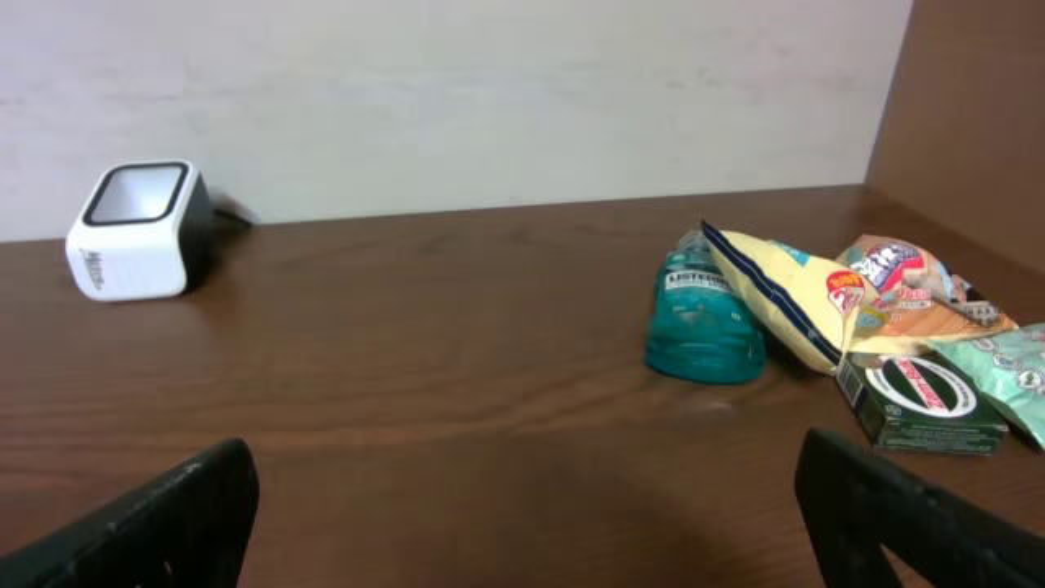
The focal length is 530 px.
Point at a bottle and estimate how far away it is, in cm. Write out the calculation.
Pixel: (706, 348)
Opposite edges: (657, 300), (751, 316)
Span in pixels = √((751 - 657)² + (316 - 300)²) = 95 px
Real span ≈ 6.5 cm
Distance = focal length · real span / span in pixels = 530 · 6.5 / 95 = 36.3 cm
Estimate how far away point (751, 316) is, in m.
0.363
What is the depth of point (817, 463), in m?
0.086
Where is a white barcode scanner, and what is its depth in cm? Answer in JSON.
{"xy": [142, 227], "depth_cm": 42.8}
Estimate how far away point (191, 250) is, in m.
0.464
